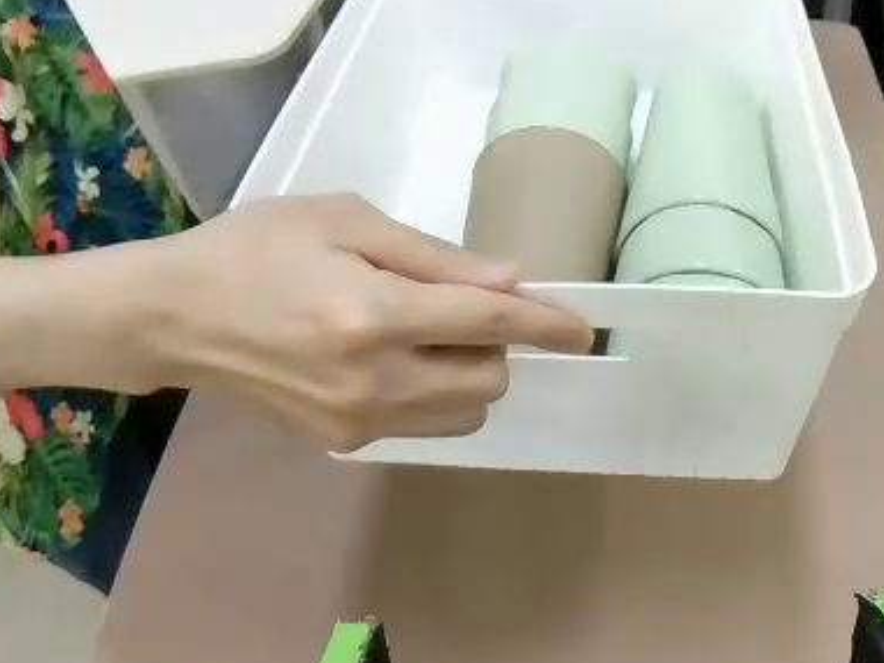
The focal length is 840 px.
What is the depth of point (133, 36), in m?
1.168
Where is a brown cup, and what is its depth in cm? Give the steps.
Pixel: (545, 187)
Edges: (473, 194), (620, 215)
Span in the image = √((620 - 473)² + (215 - 194)²) = 148 px
True span ≈ 7.7 cm
Depth = focal length · true span / span in the image = 840 · 7.7 / 148 = 43.7 cm
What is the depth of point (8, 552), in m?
1.670
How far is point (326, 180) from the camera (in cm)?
41.5
